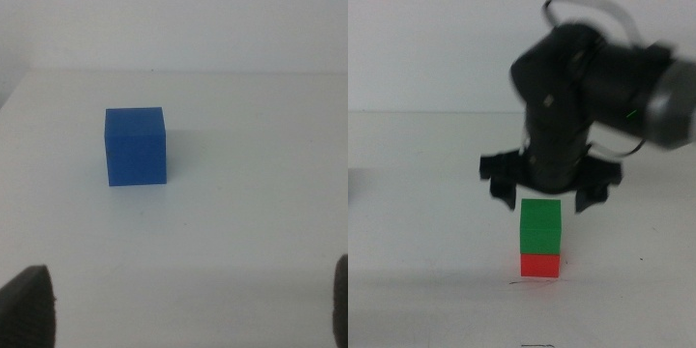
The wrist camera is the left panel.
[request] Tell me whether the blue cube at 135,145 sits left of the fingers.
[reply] Yep
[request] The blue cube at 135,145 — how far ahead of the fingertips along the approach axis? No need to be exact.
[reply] I'd say 26 centimeters.
